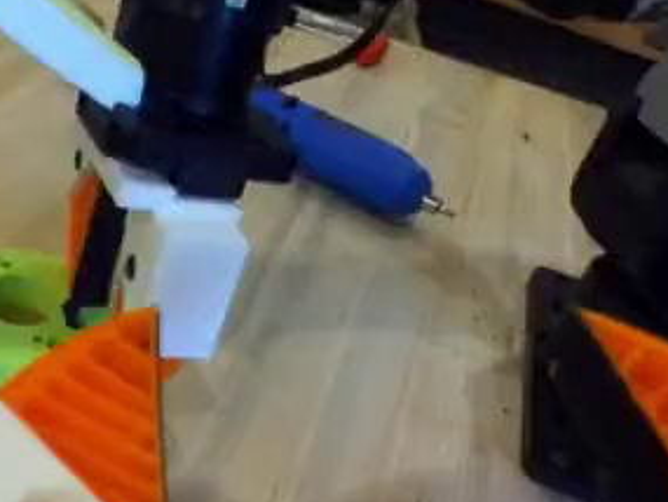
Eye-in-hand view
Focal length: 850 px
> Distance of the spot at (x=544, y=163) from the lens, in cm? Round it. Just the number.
78
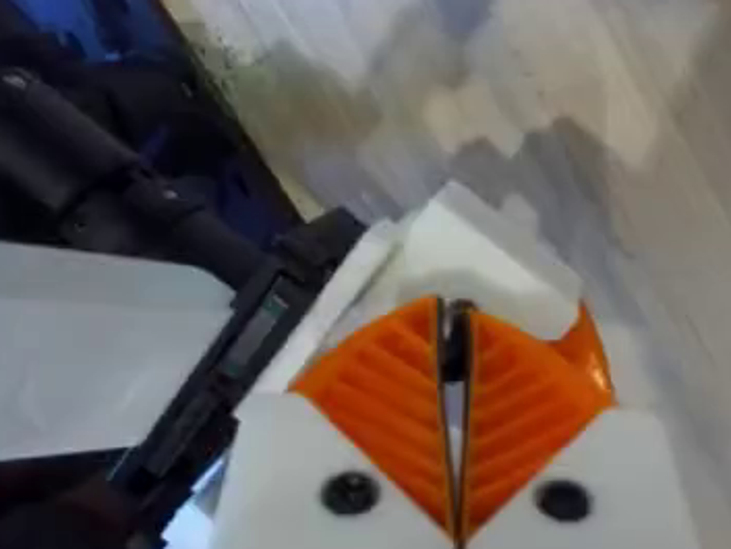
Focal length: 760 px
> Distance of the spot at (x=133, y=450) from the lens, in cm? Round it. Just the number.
23
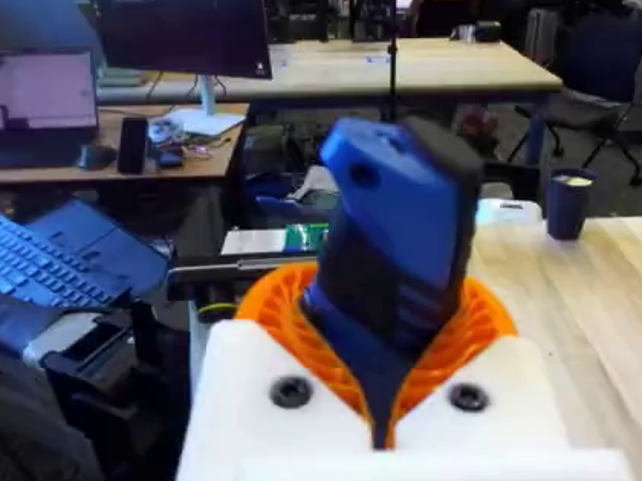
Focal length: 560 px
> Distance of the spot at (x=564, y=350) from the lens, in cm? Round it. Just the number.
66
